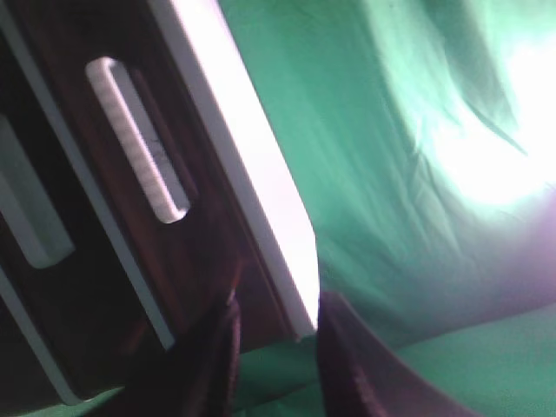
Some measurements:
**How far back from the lens is the spot at pixel (195, 49)? No need to be exact. Write numbers in words.**
twenty-six centimetres

**I'd like the distance from the camera to the spot at pixel (386, 79). No need to be exact. Write numbers in words.**
forty-six centimetres

**Would you say the spot at pixel (44, 400) or the spot at pixel (506, 213) is farther from the camera?**
the spot at pixel (506, 213)

**Need to know the nearer one: the spot at pixel (366, 122) or the spot at pixel (113, 382).**
the spot at pixel (113, 382)

**From where this photo was taken, how far away is the spot at pixel (256, 152)? No need to be exact. Write numbers in words.**
thirty-two centimetres

**If you measured straight from the spot at pixel (506, 213) to the spot at pixel (386, 79) with a ruler, what would you get? No need to be exact. Write numbers in words.**
twenty-one centimetres

**how far between the spot at pixel (256, 152) and the spot at pixel (195, 49)
No need to be exact. Write numbers in words.**
nine centimetres

